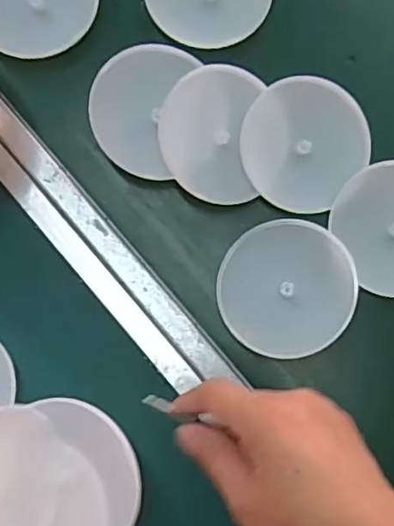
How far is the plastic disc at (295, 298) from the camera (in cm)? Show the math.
Edges: (215, 289), (358, 289)
Actual size ~ 11.8 cm
Apparent size = 358 - 215 = 143 px
Focal length ~ 590 px
Distance = focal length * actual size / apparent size = 590 * 11.8 / 143 = 48.7 cm
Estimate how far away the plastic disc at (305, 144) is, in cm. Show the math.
Edges: (306, 75), (306, 215)
Actual size ~ 11.7 cm
Apparent size = 215 - 75 = 140 px
Distance = focal length * actual size / apparent size = 590 * 11.7 / 140 = 49.3 cm
